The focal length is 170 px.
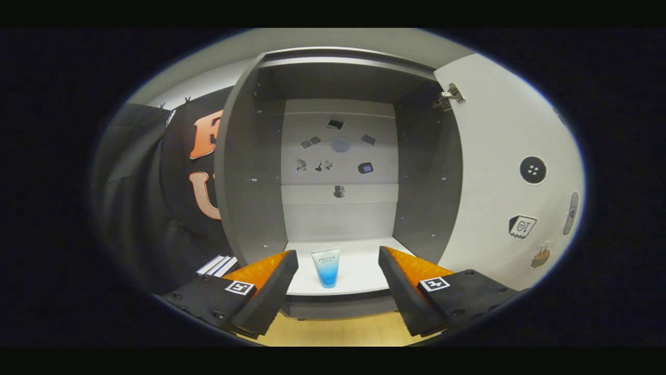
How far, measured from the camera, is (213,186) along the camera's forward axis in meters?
0.637

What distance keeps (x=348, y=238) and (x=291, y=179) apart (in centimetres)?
28.5

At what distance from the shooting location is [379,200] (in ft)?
1.777

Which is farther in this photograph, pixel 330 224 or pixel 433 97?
pixel 330 224

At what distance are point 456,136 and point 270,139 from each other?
0.407 m

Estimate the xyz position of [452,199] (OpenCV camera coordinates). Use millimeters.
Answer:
(232, 11, 288)

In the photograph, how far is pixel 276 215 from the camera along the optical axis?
418mm

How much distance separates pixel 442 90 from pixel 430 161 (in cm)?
19.9

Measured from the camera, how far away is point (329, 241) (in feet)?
1.790

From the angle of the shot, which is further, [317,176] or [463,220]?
[317,176]

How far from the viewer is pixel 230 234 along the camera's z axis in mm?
194

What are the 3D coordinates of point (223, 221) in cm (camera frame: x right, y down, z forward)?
(-15.0, 4.1, 18.8)

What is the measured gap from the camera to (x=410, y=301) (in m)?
0.075

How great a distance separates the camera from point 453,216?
0.928ft

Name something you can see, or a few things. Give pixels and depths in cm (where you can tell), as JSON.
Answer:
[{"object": "white cabinet door", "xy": [500, 172]}, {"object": "open grey cabinet", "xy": [250, 172], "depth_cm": 26.2}, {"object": "metal hinge", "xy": [449, 96], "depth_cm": 22.7}]

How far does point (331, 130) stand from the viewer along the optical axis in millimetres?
498

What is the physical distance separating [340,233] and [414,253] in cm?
24.6

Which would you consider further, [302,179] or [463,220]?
[302,179]
